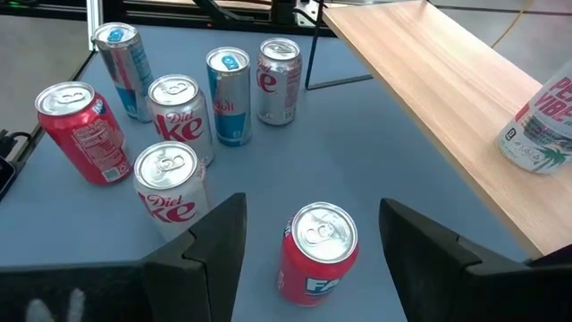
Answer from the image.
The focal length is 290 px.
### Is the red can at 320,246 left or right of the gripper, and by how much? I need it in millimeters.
13 millimeters right

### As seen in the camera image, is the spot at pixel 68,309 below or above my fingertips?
below

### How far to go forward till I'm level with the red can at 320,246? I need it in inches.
about 3.8 inches

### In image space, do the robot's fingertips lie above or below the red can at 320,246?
above

